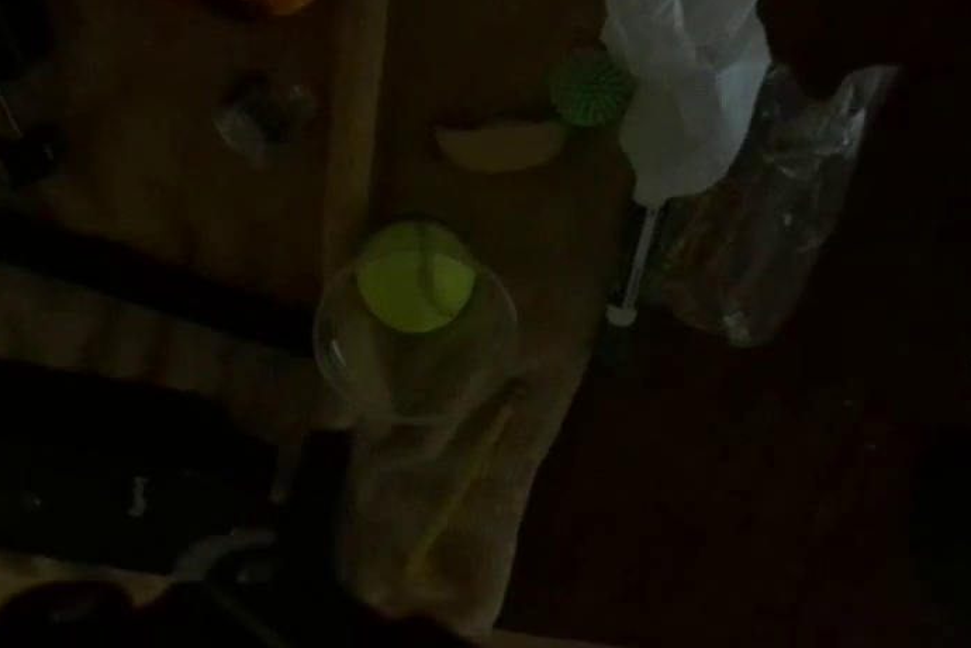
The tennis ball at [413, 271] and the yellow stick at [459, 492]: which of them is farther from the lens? the yellow stick
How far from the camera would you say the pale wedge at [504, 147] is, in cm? approx. 53 cm
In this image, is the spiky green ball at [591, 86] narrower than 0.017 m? no
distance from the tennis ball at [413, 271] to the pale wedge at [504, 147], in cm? approx. 8 cm
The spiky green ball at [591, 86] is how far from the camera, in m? approx. 0.50 m
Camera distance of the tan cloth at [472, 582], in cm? approx. 69 cm
